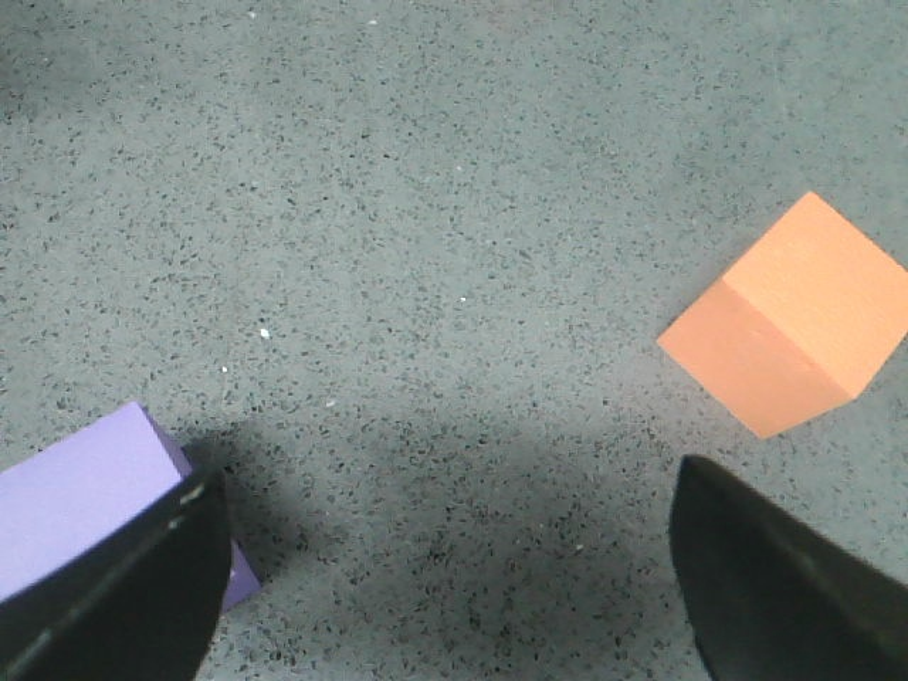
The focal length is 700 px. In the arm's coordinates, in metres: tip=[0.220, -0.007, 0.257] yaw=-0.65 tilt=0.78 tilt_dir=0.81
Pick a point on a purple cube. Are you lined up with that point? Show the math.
Purple cube: at (73, 519)
Going straight down, the gripper lands at: (424, 582)
Error right in the picture ~ -0.099 m
Error up in the picture ~ 0.013 m
Picture right, in the arm's axes = (cos(yaw), sin(yaw)) = (cos(-0.65), sin(-0.65)) = (0.796, -0.605)
Picture up, in the arm's axes = (-sin(yaw), cos(yaw)) = (0.605, 0.796)
Move = error right * picture right + error up * picture up = -0.099 * (0.796, -0.605) + 0.013 * (0.605, 0.796) = (-0.071, 0.070) m
Target = tip + move = (0.220, -0.007) + (-0.071, 0.070) = (0.149, 0.063) m
Distance to move = sqrt((-0.071)**2 + 0.070**2) = 0.100 m
Lined up (within 0.02 m)? 0.100 >= 0.02, so no
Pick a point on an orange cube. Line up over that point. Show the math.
Orange cube: at (789, 318)
Going straight down, the gripper lands at: (424, 582)
Error right in the picture ~ 0.127 m
Error up in the picture ~ 0.081 m
Picture right, in the arm's axes = (cos(yaw), sin(yaw)) = (cos(-0.65), sin(-0.65)) = (0.796, -0.605)
Picture up, in the arm's axes = (-sin(yaw), cos(yaw)) = (0.605, 0.796)
Move = error right * picture right + error up * picture up = 0.127 * (0.796, -0.605) + 0.081 * (0.605, 0.796) = (0.150, -0.012) m
Target = tip + move = (0.220, -0.007) + (0.150, -0.012) = (0.370, -0.019) m
Distance to move = sqrt(0.150**2 + (-0.012)**2) = 0.150 m
Lined up before moving (within 0.02 m)? 0.150 >= 0.02, so no
